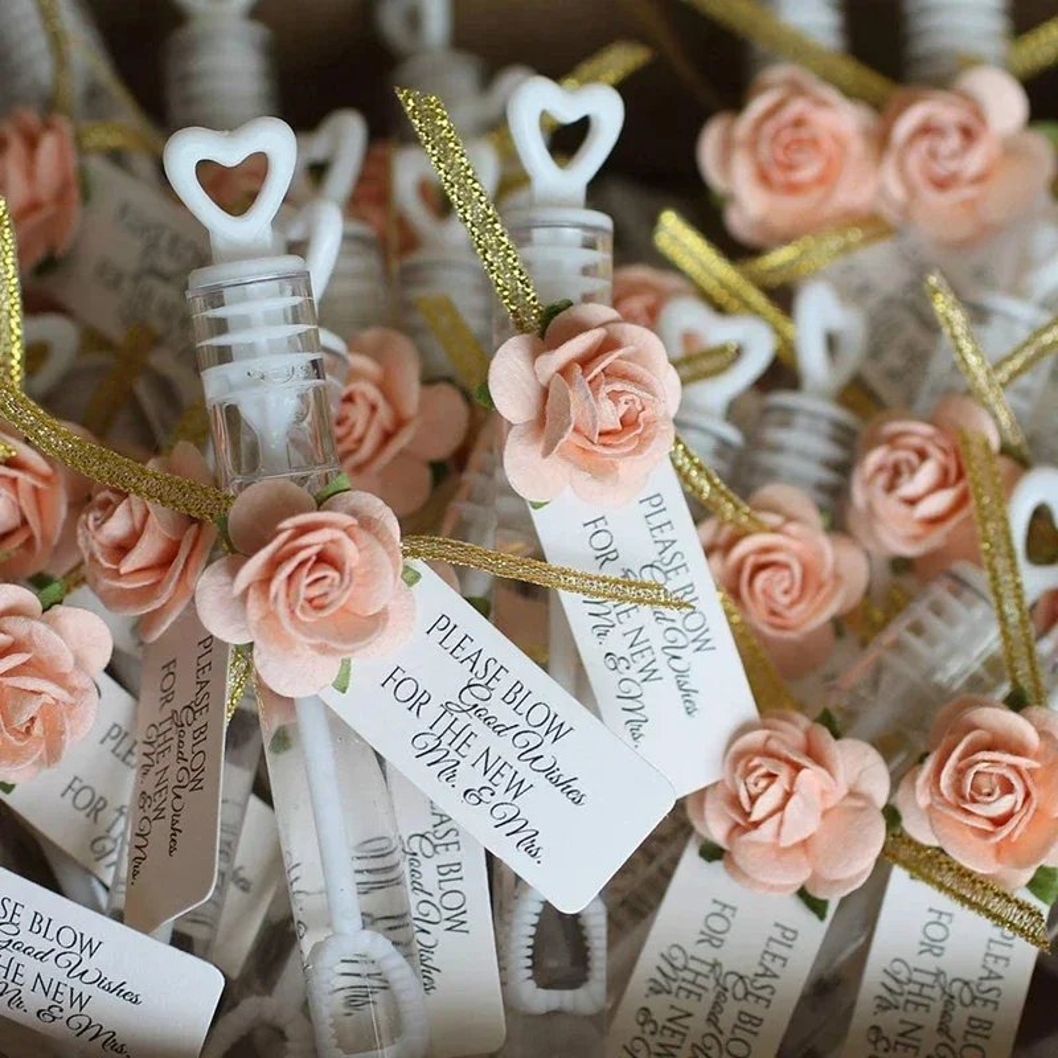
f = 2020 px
**Give me the direct distance from the white plastic cap located at (232, 154) to the gold glitter ribbon located at (541, 571).**
63 millimetres

**Does the paper rose flower located at (308, 583) stretch wider than 40 millimetres? (yes/no)**
No

**Before I do anything, I need to know how wide the white plastic cap located at (232, 154) is.**
15 millimetres

**The gold glitter ribbon located at (541, 571): how wide?**
3 millimetres

